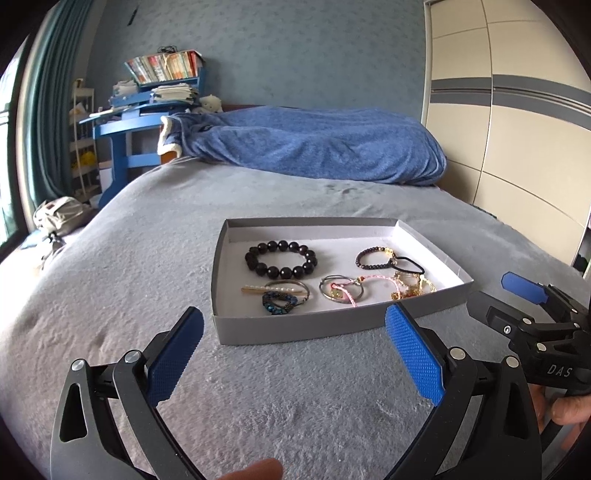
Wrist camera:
(1) Point (246,51) — depth?
Solution: 125.7cm
(2) What's the range from the camera to the bed located at (148,259)?
Solution: 25.8cm
(3) Depth reading at point (137,139)?
Solution: 140.8cm
(4) Could you estimate how far the shallow grey tray located at (296,329) is from the camera?
Solution: 17.1cm
